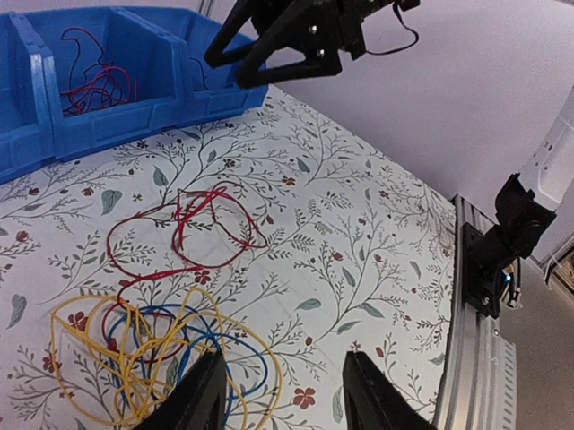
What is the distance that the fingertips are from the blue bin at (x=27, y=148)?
approx. 26.2 cm
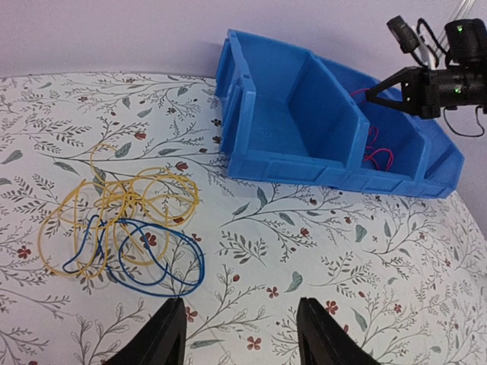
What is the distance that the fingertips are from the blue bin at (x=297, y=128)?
approx. 36.7 cm
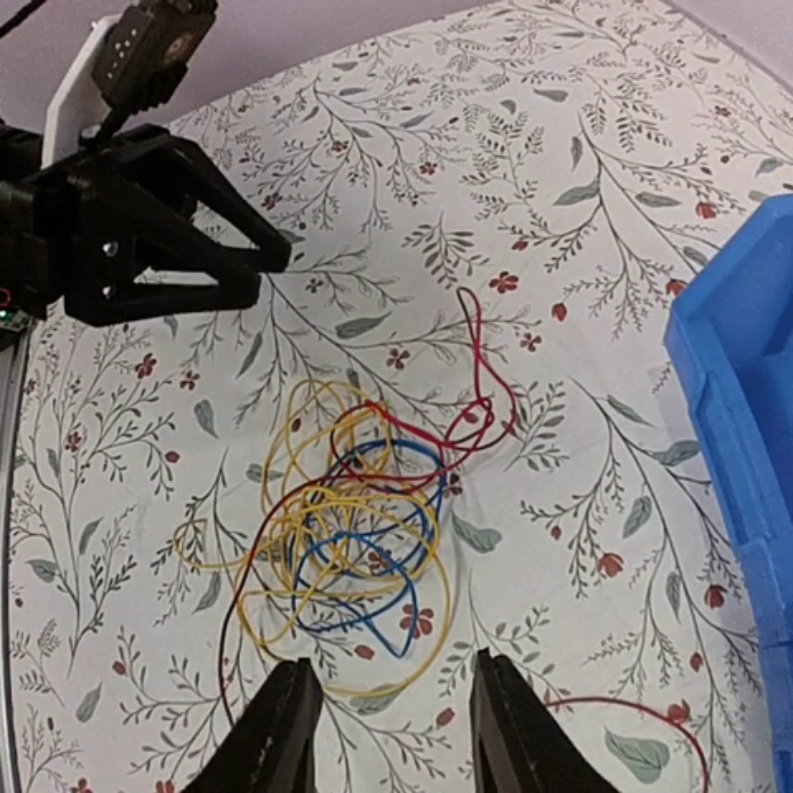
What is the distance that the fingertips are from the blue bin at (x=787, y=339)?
approx. 26.4 cm
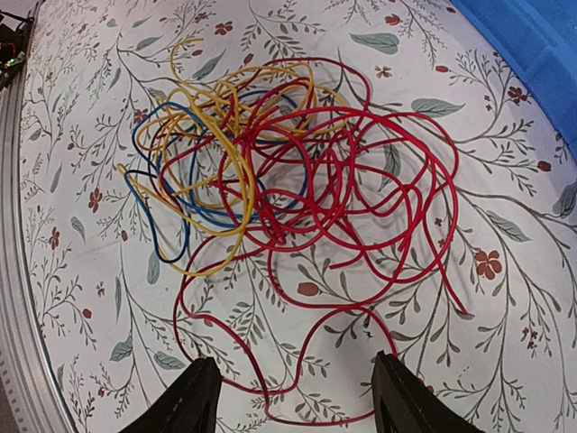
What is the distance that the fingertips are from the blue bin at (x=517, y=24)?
approx. 18.9 cm
